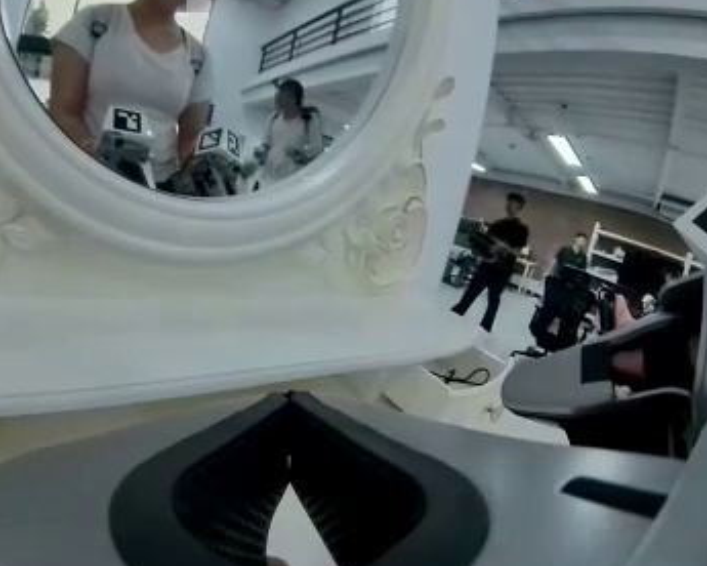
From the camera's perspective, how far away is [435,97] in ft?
1.226

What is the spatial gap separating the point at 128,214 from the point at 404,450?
0.788 ft

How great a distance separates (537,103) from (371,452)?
170.34 inches

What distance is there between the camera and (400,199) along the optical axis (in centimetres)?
41.3

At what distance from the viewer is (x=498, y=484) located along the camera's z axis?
0.205 ft

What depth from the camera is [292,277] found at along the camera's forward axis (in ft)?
1.130

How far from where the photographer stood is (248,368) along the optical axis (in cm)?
21.5

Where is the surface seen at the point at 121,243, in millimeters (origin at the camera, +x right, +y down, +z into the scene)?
(-183, -28, 202)

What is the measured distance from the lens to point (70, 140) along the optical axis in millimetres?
150

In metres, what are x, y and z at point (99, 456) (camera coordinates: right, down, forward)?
(-0.059, 0.046, 0.057)

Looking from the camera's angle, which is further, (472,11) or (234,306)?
(472,11)

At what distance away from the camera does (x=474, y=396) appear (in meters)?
0.316

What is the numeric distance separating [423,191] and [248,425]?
41.3 centimetres

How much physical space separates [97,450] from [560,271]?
3.792 metres

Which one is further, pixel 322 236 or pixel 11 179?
pixel 322 236

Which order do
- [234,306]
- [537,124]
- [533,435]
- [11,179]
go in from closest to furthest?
1. [11,179]
2. [234,306]
3. [533,435]
4. [537,124]

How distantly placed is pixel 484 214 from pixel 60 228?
18.020 feet

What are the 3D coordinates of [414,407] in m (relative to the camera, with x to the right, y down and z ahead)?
(0.068, 0.133, 0.334)

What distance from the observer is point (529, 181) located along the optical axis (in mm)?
4700

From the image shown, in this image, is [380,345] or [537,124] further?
[537,124]

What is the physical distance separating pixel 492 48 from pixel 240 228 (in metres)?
0.635

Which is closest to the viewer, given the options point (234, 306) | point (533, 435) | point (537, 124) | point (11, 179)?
point (11, 179)

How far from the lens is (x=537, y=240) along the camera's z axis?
5089 mm
